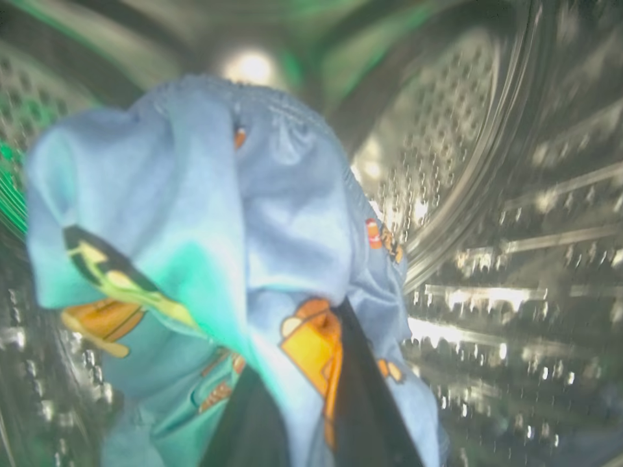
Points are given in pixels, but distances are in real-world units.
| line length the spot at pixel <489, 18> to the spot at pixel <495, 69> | 0.038 metres |
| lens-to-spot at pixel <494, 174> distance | 0.290 metres |
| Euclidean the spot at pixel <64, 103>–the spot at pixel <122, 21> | 0.075 metres |
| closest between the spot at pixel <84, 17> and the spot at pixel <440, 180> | the spot at pixel <84, 17> |
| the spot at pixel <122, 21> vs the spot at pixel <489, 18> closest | the spot at pixel <122, 21> |
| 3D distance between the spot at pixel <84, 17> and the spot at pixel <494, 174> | 0.335 metres |
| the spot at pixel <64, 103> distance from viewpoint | 0.231 metres |
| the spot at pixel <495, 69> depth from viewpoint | 0.257 metres |
